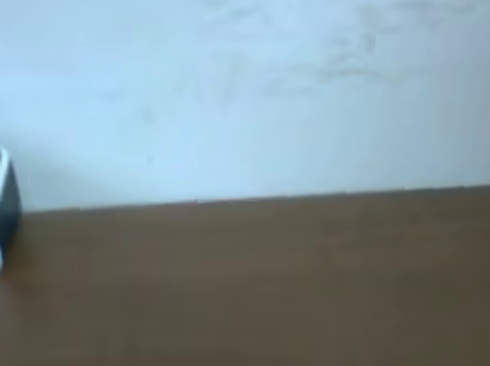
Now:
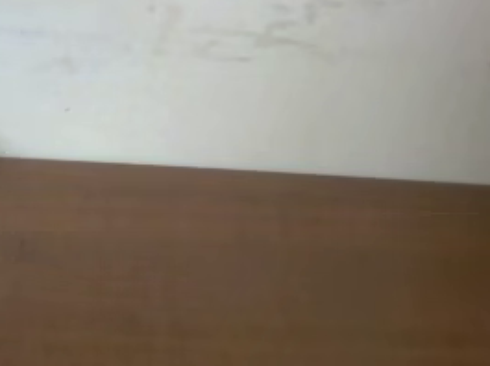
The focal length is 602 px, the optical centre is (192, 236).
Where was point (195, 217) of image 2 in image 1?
[278, 249]
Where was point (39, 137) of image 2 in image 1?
[128, 186]
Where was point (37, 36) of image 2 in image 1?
[118, 97]
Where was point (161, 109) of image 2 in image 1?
[237, 148]
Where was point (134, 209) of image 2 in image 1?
[221, 248]
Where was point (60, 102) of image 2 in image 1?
[143, 153]
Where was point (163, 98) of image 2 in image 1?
[237, 138]
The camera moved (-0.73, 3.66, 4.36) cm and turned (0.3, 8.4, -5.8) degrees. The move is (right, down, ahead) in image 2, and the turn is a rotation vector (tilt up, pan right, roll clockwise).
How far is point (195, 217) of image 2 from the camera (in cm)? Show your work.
Match in image 1: (278, 249)
Lens distortion: small
Without the rotation = (278, 249) rotated by (-0.3, -8.4, 5.8) degrees = (187, 256)
Disparity in y = 256 - 217 = 39 px
Pixels from centre = 256 - 236 = 20 px
Depth = (focal length · move down - pixels from centre · move ahead) / disparity = (602 · 3.66 - 20 · 4.36) / 39 = (2203.32 - 87.2) / 39 = 2116.12 / 39 = 54.3 cm
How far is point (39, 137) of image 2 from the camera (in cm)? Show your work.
Match in image 1: (128, 186)
Lens distortion: small
Without the rotation = (128, 186) rotated by (-0.3, -8.4, 5.8) degrees = (42, 177)
Disparity in y = 177 - 137 = 40 px
Pixels from centre = 177 - 236 = -59 px
Depth = (focal length · move down - pixels from centre · move ahead) / disparity = (602 · 3.66 - (-59) · 4.36) / 40 = (2203.32 - (-257.24)) / 40 = 2460.56 / 40 = 61.5 cm
